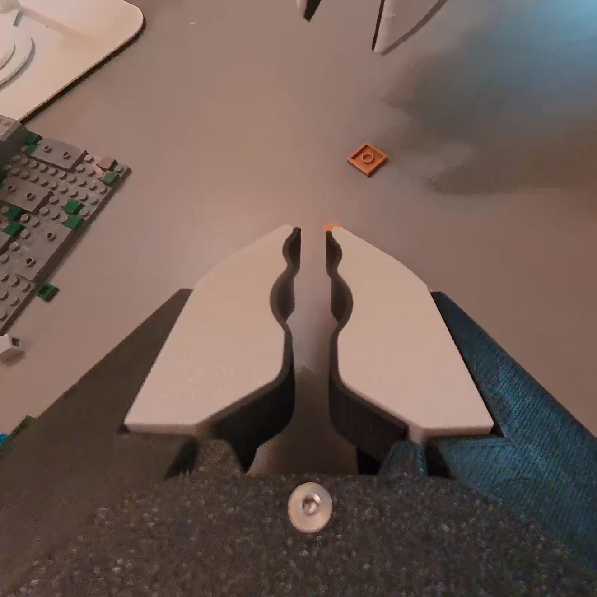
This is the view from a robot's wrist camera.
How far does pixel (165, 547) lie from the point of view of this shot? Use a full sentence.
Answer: Pixel (165, 547) is at a depth of 50 millimeters.
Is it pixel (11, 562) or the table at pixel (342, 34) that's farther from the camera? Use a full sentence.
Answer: Between the table at pixel (342, 34) and pixel (11, 562), the one that lies farther from the camera is the table at pixel (342, 34).
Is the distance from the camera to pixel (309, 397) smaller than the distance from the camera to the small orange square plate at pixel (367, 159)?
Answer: yep
